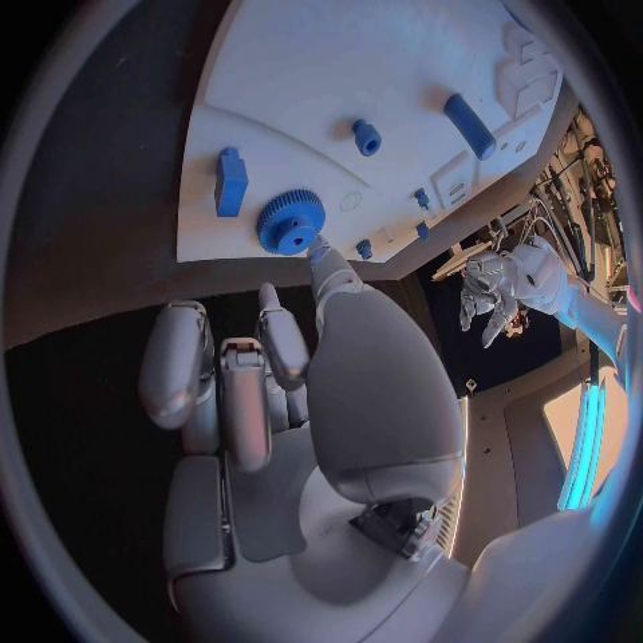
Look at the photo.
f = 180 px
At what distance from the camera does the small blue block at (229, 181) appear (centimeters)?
6.8 centimeters
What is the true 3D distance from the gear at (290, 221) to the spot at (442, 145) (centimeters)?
15.6 centimeters
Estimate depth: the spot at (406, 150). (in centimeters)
10.8 centimeters
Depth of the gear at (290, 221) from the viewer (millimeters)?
128 millimeters
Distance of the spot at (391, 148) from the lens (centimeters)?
10.1 centimeters
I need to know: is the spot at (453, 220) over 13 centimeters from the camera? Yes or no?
yes
